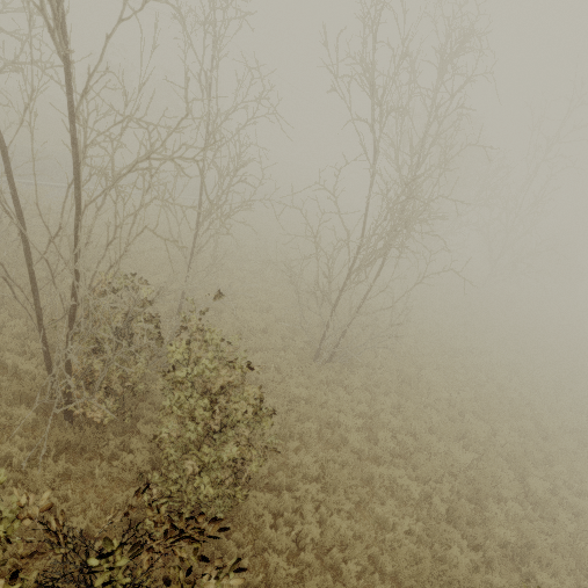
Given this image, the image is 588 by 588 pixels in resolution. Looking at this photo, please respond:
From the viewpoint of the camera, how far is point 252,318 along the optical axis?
1440 centimetres

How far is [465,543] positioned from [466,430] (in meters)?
4.58

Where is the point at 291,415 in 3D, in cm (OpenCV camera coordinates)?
(-4, 319, 958)

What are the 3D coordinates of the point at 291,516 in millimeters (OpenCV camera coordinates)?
(-37, 4597, 7462)

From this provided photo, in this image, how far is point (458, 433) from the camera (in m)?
11.6

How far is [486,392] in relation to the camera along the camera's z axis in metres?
14.9

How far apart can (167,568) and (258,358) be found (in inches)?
359

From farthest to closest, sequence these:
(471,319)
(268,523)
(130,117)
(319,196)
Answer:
(319,196), (471,319), (268,523), (130,117)

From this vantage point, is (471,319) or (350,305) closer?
(350,305)

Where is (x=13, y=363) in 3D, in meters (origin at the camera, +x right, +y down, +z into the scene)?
(-6.45, 1.62, 8.90)

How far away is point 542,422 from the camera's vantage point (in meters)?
13.4

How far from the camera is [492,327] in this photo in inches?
913

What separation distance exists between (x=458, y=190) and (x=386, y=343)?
2858 cm

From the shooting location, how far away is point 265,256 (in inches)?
791

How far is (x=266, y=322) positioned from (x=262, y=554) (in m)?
8.29

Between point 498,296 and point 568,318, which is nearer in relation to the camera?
point 498,296

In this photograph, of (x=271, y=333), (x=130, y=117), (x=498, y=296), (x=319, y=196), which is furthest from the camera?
(x=319, y=196)

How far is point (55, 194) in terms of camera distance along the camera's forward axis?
19593 millimetres

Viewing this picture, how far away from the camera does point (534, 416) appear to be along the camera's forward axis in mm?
14088

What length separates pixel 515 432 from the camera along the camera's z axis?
13013 mm

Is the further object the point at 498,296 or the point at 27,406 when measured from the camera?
the point at 498,296

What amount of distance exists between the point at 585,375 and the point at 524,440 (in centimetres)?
1122
